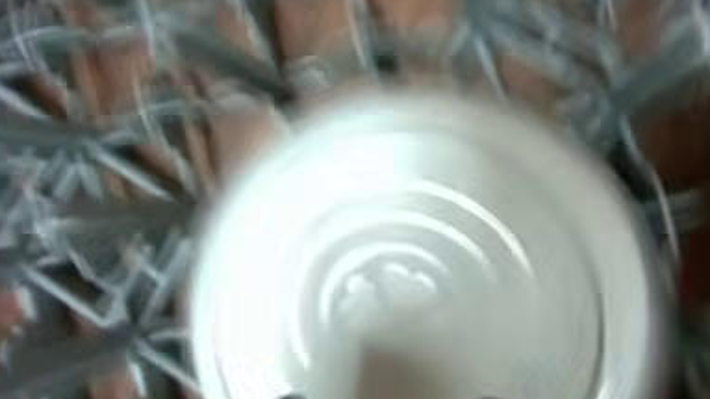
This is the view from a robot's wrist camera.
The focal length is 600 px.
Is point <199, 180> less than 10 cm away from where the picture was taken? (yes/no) No
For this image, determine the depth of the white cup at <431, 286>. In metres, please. 0.118 m from the camera.
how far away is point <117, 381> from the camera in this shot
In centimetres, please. I'd estimate 23.3 cm.
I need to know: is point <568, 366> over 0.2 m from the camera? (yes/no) No
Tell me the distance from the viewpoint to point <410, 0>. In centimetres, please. The camera is 21.6 cm from point <410, 0>.
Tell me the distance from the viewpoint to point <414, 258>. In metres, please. It's roughly 0.118 m from the lens.
